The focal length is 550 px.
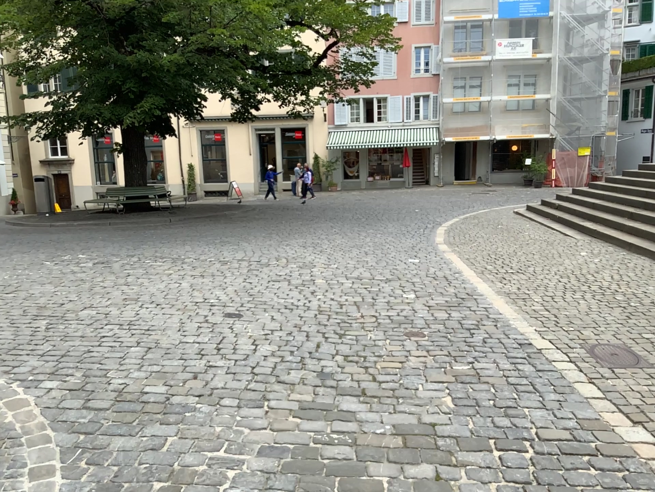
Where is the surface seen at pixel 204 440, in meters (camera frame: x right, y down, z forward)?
(-0.62, 1.02, 2.89)

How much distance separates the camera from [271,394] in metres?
3.50

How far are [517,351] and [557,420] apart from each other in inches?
46.4

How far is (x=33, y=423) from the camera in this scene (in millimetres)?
3072

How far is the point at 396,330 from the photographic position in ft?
15.9

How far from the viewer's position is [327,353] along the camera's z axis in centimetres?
425

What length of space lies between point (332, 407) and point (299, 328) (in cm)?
157

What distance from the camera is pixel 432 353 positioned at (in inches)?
168

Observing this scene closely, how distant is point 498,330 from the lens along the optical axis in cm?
483

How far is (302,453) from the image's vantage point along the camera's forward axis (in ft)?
9.13

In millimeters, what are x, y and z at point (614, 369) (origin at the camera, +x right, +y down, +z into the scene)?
(2101, 882, 3947)

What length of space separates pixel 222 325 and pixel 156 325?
0.59 meters

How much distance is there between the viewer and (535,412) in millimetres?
3266

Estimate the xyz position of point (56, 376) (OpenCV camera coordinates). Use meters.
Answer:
(-1.82, 0.89, 3.76)

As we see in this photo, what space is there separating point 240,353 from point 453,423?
176 cm

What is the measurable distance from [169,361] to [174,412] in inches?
34.2

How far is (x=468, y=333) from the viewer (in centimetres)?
477
